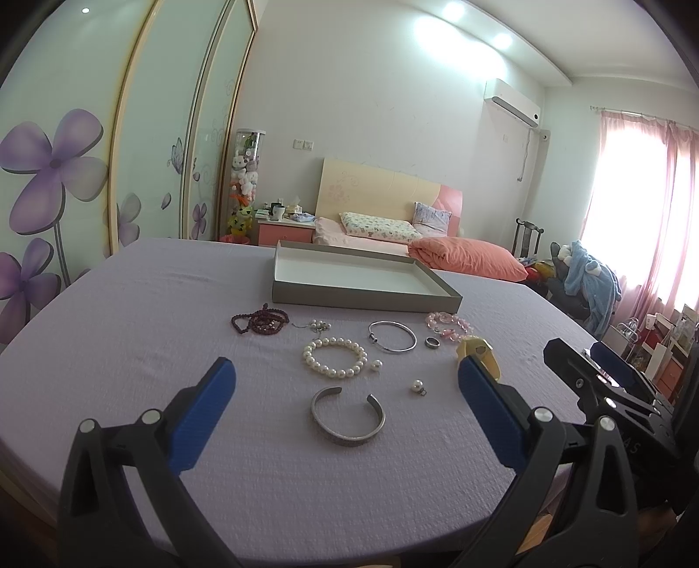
<question>Now find how far point x=283, y=335 is from the bench at x=131, y=332. In cm, please. Number only.</question>
<answer>20</answer>
<question>Estimate the extra distance from the camera to point x=233, y=132 compared with point x=219, y=292. In cm, please. Number only.</question>
<answer>155</answer>
<question>Compute the depth of the bench at x=131, y=332 in camera coordinates. In cm, please. Number only.</question>
<answer>24</answer>
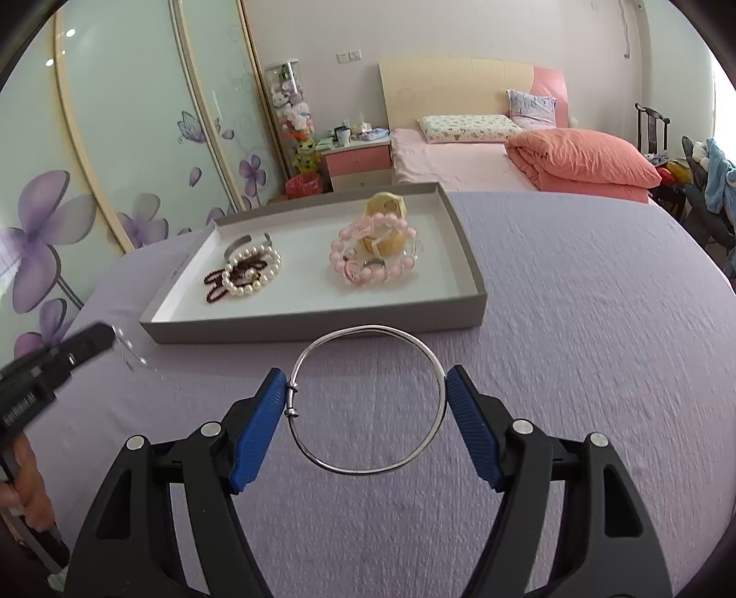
<question>Now find how far point x=533, y=194 is from point x=271, y=77. In cm, please. Number only.</question>
<answer>205</answer>
<question>Estimate the extra distance from the camera to point x=271, y=77 compared with point x=413, y=212. In cm, please. Number only.</question>
<answer>114</answer>
<question>Compute the depth of point x=591, y=424 in camera coordinates. In cm, please. Number only.</question>
<answer>13</answer>
